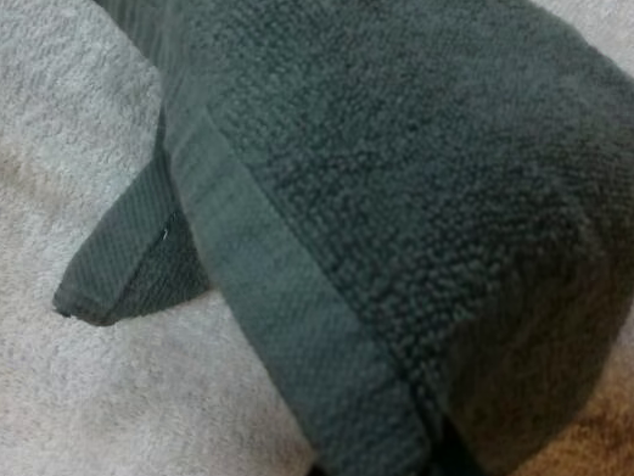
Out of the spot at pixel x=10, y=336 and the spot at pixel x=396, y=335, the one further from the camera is the spot at pixel x=10, y=336.
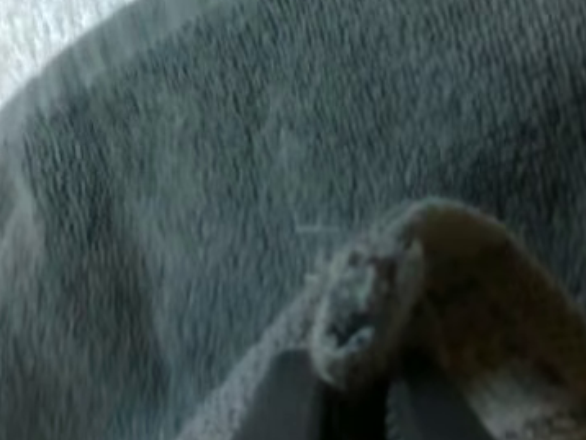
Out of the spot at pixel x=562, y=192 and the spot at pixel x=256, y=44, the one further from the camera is the spot at pixel x=256, y=44.
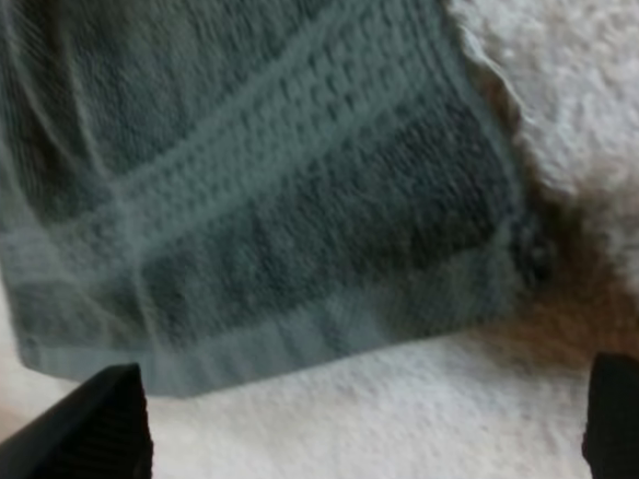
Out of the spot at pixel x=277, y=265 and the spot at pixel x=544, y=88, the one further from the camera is the spot at pixel x=277, y=265.
